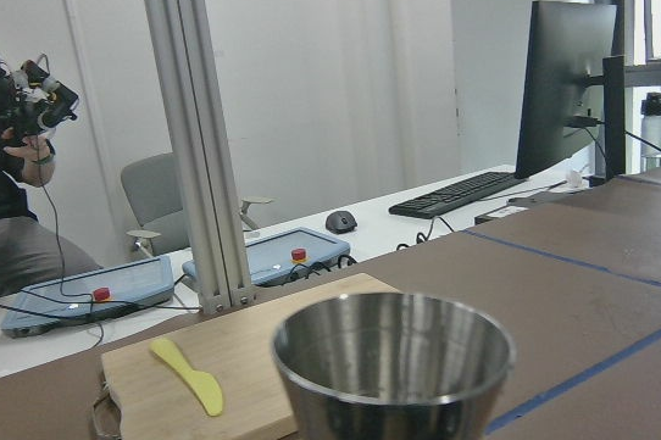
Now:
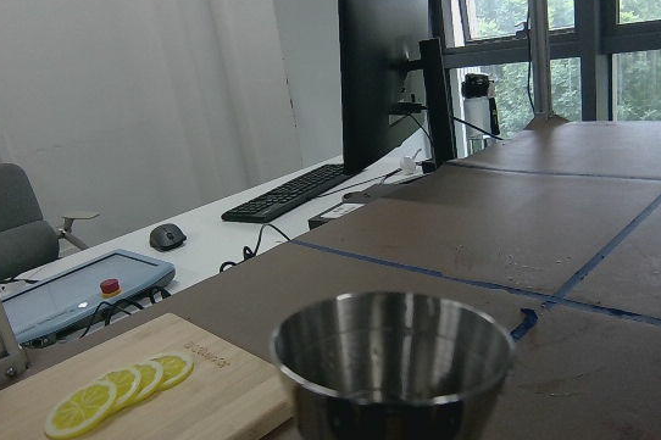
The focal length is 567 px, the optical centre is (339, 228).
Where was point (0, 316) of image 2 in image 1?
[242, 256]
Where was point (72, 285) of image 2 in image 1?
[264, 252]
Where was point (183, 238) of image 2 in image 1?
[354, 224]
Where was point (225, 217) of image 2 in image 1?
[392, 210]
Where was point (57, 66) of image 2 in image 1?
[252, 68]
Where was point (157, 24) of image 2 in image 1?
[339, 34]
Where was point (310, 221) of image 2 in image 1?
[476, 218]
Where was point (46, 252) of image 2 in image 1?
hidden
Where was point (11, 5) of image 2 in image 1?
[221, 13]
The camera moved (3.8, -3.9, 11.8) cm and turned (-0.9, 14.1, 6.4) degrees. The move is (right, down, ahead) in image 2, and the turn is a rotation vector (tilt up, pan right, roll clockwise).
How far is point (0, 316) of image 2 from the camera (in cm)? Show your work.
In image 1: (242, 256)
Lens distortion: small
Corrected for the turn = (242, 256) rotated by (0.9, -14.1, -6.4) degrees = (93, 269)
Parallax in x = 93 - 0 = 93 px
Pixels from centre = 93 - 339 = -246 px
Depth = (focal length * move right - pixels from centre * move ahead) / parallax = (567 * 3.8 - (-246) * 11.8) / 93 = (2154.6 - (-2902.8)) / 93 = 5057.4 / 93 = 54.4 cm
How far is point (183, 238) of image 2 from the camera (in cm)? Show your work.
In image 1: (354, 224)
Lens distortion: small
Corrected for the turn = (354, 224) rotated by (0.9, -14.1, -6.4) degrees = (212, 221)
Parallax in x = 212 - 183 = 29 px
Pixels from centre = 212 - 339 = -127 px
Depth = (focal length * move right - pixels from centre * move ahead) / parallax = (567 * 3.8 - (-127) * 11.8) / 29 = (2154.6 - (-1498.6)) / 29 = 3653.2 / 29 = 126.0 cm
